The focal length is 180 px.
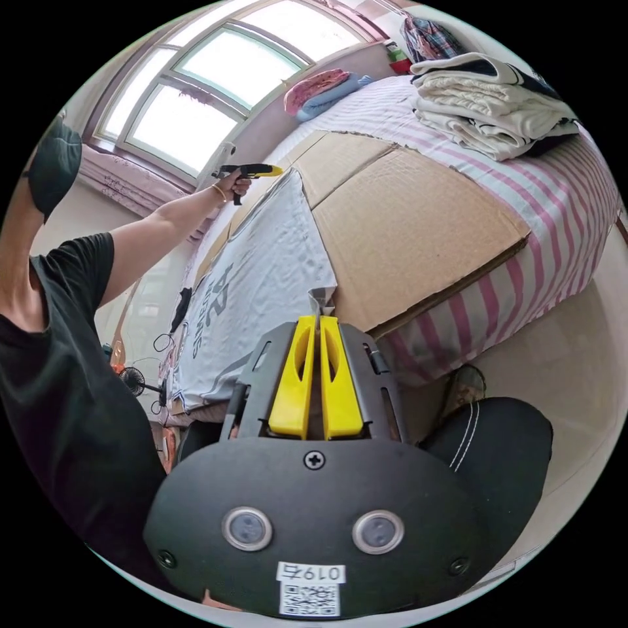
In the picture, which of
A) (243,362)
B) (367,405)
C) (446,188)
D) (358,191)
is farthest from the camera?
(243,362)

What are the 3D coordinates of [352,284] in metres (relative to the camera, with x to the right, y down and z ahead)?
(0.055, -0.045, 0.245)

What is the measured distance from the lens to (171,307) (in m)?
1.626

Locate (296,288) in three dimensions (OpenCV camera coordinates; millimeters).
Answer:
(-27, -51, 312)

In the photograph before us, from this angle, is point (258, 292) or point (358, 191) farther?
point (258, 292)

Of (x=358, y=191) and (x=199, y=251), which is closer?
(x=358, y=191)

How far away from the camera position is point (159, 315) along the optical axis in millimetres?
1499

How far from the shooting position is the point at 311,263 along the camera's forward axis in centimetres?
30.6

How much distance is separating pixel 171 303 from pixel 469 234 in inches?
88.94

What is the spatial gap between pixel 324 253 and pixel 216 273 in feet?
2.247

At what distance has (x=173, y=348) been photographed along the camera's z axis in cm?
117.4

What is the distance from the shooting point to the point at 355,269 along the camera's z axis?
0.249 m

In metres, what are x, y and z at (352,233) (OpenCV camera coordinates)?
(0.065, -0.136, 0.272)

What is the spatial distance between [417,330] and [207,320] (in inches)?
26.51

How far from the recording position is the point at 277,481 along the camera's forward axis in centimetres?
4.0

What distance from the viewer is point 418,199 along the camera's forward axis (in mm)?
207

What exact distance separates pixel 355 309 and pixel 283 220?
1.179 feet

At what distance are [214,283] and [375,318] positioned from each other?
75.8cm

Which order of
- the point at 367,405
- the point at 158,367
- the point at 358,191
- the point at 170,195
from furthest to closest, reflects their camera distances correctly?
the point at 170,195 → the point at 158,367 → the point at 358,191 → the point at 367,405

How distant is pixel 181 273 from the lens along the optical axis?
6.163 feet

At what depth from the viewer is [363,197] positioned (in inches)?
11.11

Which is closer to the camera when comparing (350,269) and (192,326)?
(350,269)

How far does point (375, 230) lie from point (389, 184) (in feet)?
0.346
